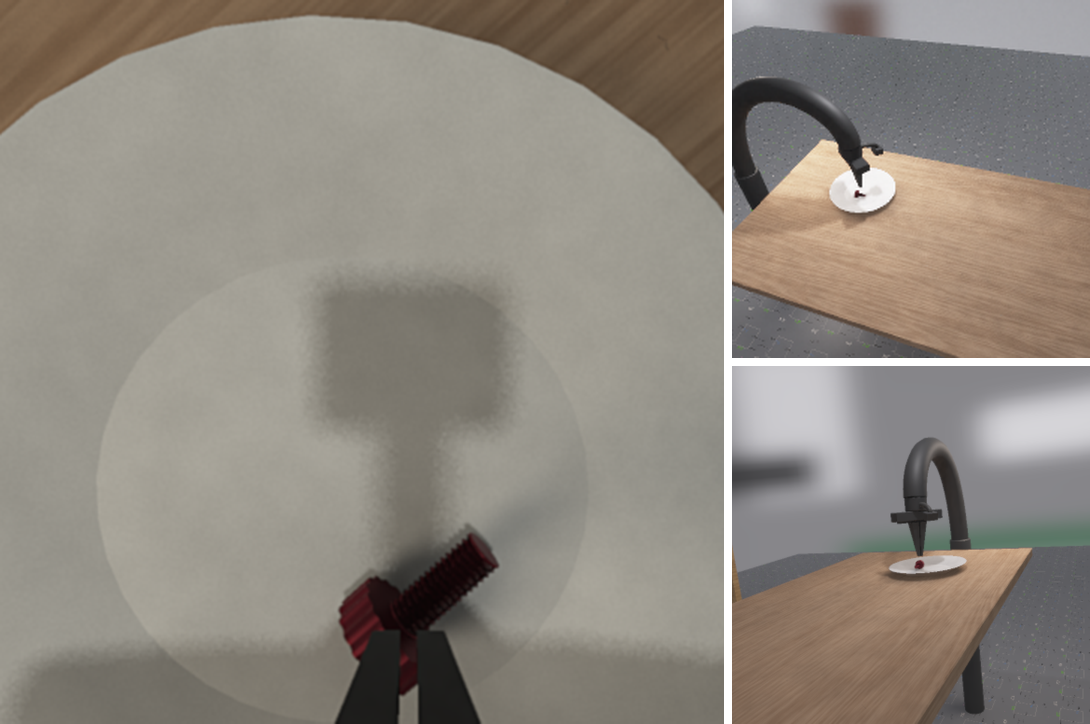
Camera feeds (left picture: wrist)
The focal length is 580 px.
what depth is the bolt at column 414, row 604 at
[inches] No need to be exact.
6 in, roughly.
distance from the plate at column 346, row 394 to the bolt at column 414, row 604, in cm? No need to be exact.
Around 6 cm, point to point.
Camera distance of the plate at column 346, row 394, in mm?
Somewhere near 161 mm.
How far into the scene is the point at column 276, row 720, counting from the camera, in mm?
Approximately 177 mm.
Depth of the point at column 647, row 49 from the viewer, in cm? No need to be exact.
It's roughly 15 cm from the lens.
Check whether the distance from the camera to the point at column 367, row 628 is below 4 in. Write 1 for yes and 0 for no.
0
